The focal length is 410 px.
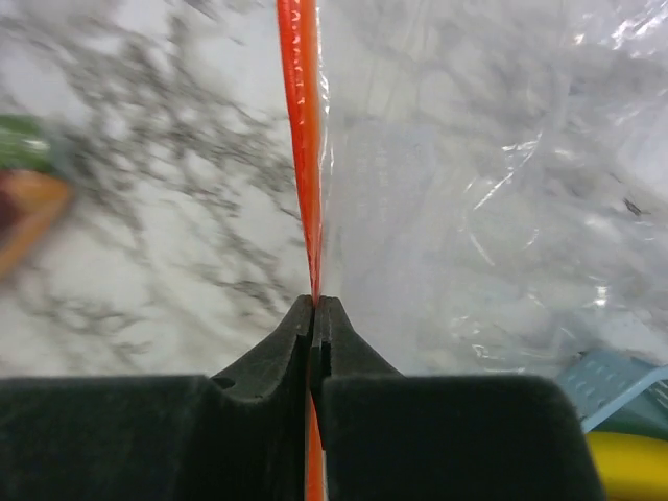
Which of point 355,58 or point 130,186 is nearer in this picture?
point 355,58

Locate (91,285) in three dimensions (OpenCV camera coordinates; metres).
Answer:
(-0.215, 0.029, 0.359)

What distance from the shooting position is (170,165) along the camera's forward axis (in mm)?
342

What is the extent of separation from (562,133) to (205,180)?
0.892 feet

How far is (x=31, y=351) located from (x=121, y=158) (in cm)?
19.7

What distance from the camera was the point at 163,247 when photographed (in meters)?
0.34

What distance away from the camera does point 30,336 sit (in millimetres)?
372

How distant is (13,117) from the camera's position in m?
0.30

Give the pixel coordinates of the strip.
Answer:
[303,157]

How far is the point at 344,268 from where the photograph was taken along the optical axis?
31.6 cm

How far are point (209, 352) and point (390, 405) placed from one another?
333 mm

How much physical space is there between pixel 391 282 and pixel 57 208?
27.9 centimetres

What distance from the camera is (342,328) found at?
108 millimetres

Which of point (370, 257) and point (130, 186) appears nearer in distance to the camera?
point (370, 257)

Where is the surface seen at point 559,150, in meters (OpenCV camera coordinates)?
(0.157, -0.071, 0.286)

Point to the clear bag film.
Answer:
(470,188)

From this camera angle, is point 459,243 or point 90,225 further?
point 90,225

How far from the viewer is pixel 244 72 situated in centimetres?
32.8

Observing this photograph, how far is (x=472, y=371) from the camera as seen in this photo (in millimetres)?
300
